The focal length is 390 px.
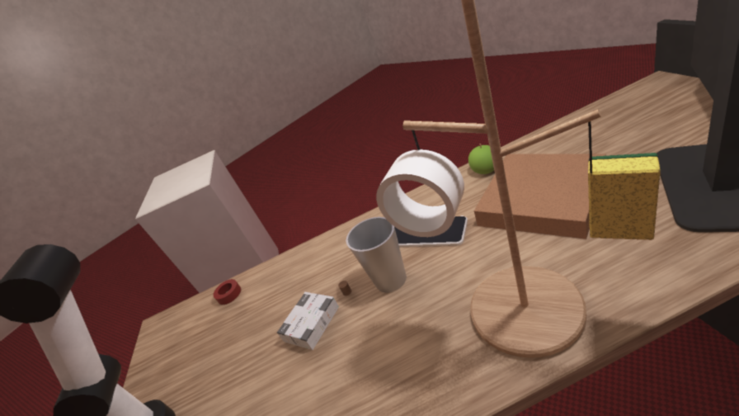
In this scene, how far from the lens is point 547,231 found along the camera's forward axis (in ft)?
2.12

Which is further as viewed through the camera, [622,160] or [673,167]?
[673,167]

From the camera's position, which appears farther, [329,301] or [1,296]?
[329,301]

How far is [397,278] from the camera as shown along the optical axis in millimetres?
653

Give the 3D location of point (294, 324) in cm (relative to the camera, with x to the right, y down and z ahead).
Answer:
(-12.4, 19.5, 64.5)

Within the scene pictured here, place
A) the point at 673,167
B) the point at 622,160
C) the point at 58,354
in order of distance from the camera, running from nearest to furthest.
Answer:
the point at 622,160, the point at 58,354, the point at 673,167

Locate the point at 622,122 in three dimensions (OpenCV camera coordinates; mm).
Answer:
(540, -182, 827)

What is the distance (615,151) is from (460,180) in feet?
1.65

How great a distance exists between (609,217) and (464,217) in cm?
34.7

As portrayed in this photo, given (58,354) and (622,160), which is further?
(58,354)

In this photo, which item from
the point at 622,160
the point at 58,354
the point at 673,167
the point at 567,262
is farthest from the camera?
the point at 673,167

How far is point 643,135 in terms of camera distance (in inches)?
30.22

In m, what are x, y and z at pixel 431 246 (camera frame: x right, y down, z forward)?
(0.116, 0.072, 0.724)

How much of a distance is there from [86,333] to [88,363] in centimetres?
4.0

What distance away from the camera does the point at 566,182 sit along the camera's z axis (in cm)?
67.8

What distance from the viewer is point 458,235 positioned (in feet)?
2.33

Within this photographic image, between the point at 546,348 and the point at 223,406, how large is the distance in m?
0.48

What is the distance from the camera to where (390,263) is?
0.63 metres

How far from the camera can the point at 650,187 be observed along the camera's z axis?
1.202 ft

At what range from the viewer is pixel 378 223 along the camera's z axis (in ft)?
2.18

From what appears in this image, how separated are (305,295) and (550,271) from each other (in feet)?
1.33

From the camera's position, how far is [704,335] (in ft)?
3.75

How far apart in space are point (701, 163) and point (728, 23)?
0.24 m
